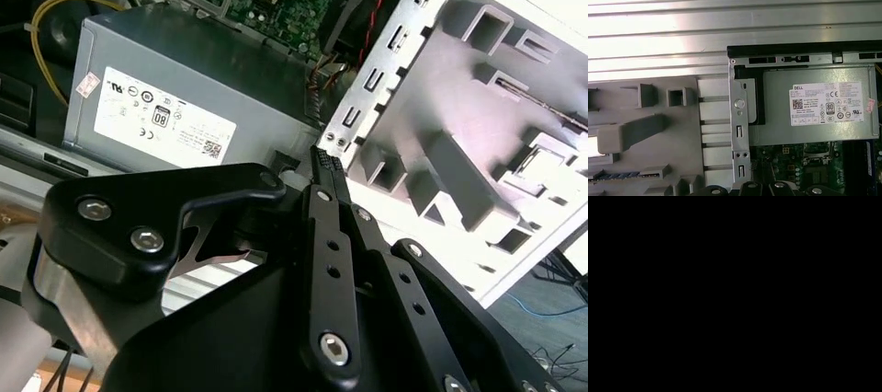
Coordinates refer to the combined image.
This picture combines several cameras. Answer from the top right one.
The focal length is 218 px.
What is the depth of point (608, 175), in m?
0.36
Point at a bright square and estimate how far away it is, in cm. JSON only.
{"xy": [591, 145], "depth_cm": 35.4}
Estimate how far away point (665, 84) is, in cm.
37.5
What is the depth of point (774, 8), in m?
0.39
